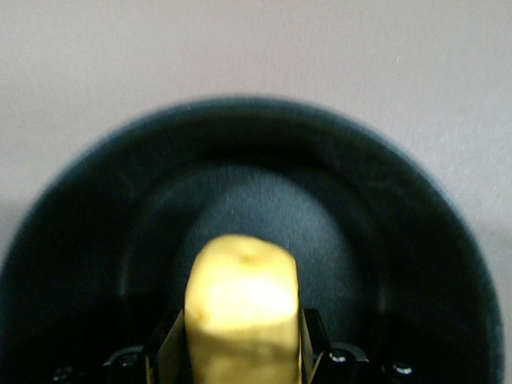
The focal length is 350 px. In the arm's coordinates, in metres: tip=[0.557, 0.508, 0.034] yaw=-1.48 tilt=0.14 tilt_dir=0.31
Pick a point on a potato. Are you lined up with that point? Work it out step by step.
Potato: pixel (243, 327)
Going straight down, the gripper lands at: (242, 325)
Offset right in the picture ≈ 0.003 m
Offset up in the picture ≈ 0.007 m
Picture right, in the arm's axes = (cos(yaw), sin(yaw)) = (cos(-1.48), sin(-1.48)) = (0.091, -0.996)
Picture up, in the arm's axes = (-sin(yaw), cos(yaw)) = (0.996, 0.091)
Move = offset right × picture right + offset up × picture up = 0.003 × (0.091, -0.996) + 0.007 × (0.996, 0.091) = (0.007, -0.002) m
Goal = tip + move = (0.557, 0.508) + (0.007, -0.002) = (0.564, 0.506) m
Length of the move = √(0.007² + (-0.002)²) = 0.007 m
Lined up (within 0.02 m)? 0.007 < 0.02, so yes
